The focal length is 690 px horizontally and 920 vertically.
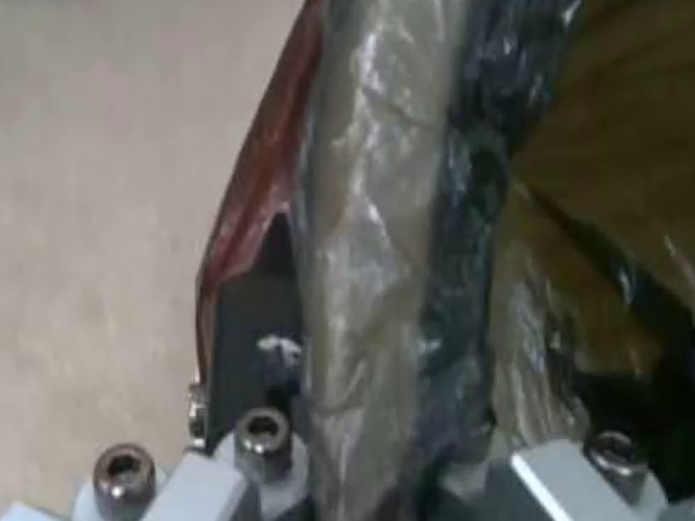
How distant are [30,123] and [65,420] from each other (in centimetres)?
24.0

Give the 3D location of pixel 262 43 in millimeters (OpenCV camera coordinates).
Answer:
(-85, -161, 679)

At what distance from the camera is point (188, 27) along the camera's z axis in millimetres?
680

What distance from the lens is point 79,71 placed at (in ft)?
2.074

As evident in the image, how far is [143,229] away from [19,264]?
101 millimetres

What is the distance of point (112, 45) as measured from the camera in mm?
653

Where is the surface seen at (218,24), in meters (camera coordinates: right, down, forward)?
(-0.130, -0.178, 0.688)

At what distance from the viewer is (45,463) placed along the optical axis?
1.442ft

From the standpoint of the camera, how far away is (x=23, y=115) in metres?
0.595

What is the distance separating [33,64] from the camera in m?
0.629

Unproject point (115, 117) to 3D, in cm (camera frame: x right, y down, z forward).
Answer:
(-21.0, -9.7, 60.5)

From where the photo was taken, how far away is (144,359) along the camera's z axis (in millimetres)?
489

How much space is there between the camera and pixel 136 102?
61.9 centimetres

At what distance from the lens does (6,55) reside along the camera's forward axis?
2.064 ft
